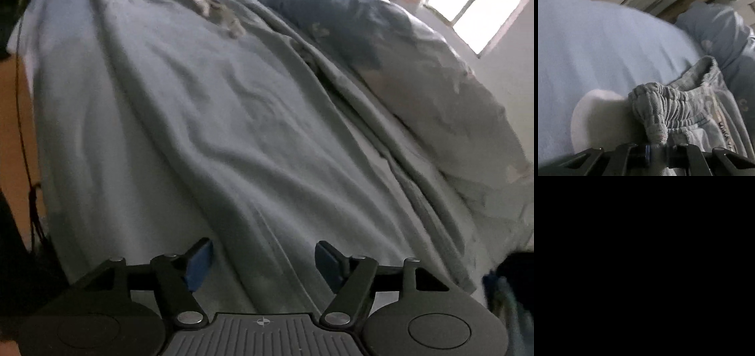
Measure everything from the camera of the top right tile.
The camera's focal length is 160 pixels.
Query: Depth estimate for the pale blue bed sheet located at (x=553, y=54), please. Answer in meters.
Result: The pale blue bed sheet located at (x=553, y=54) appears at a camera distance of 0.118 meters.
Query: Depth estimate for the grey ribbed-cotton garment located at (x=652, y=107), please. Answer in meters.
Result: The grey ribbed-cotton garment located at (x=652, y=107) appears at a camera distance of 0.132 meters.
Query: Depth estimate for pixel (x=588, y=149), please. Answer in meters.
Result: Pixel (x=588, y=149) appears at a camera distance of 0.088 meters.
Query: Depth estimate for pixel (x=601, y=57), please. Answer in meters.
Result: Pixel (x=601, y=57) appears at a camera distance of 0.161 meters.
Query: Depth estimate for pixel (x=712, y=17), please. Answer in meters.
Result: Pixel (x=712, y=17) appears at a camera distance of 0.580 meters.
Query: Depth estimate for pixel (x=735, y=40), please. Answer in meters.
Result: Pixel (x=735, y=40) appears at a camera distance of 0.551 meters.
